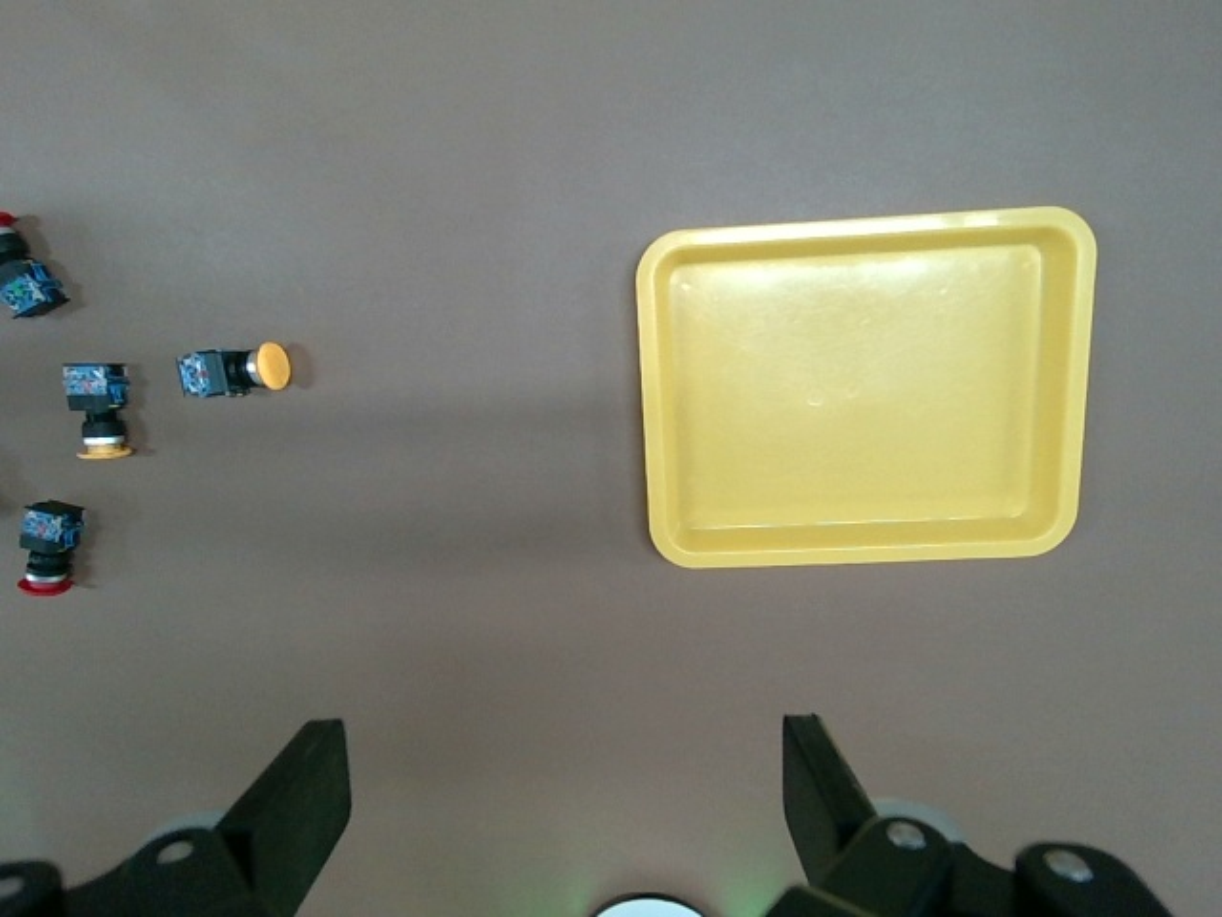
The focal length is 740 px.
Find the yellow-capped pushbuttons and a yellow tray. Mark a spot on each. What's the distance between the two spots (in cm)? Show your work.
Yellow-capped pushbuttons: pixel (96, 407), depth ≈ 60.4 cm
Yellow tray: pixel (860, 384), depth ≈ 58.6 cm
Offset across the image ≈ 62.3 cm
Depth offset = 60.4 − 58.6 = 1.8 cm
Straight-line distance = √(offset across the image² + depth offset²) = √(62.3² + 1.8²) = 62.3 cm
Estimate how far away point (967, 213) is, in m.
0.537
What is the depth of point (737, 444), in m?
0.604
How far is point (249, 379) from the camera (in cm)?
59.6
